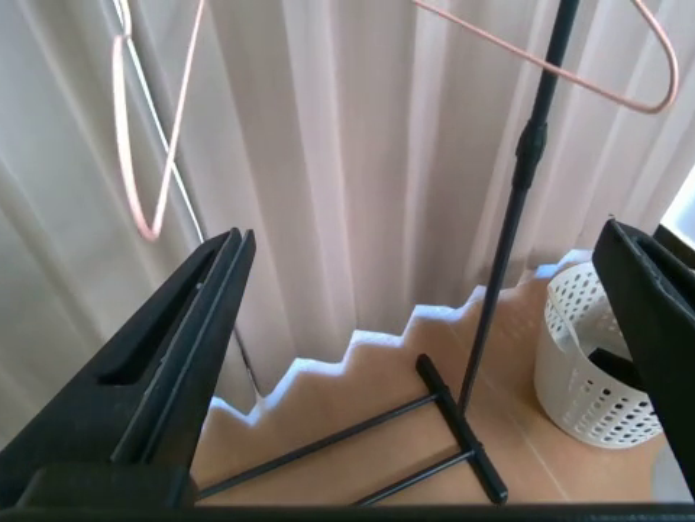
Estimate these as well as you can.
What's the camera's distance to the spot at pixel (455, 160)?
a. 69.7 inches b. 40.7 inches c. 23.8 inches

b. 40.7 inches

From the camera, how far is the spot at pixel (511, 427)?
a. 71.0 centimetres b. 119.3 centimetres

b. 119.3 centimetres

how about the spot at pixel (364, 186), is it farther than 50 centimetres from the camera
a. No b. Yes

b. Yes

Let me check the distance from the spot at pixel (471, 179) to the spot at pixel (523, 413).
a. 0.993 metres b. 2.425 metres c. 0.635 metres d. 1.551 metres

c. 0.635 metres

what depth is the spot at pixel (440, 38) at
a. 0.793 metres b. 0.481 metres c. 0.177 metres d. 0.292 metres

a. 0.793 metres

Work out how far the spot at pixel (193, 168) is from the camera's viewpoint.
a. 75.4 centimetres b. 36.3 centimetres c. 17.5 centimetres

a. 75.4 centimetres

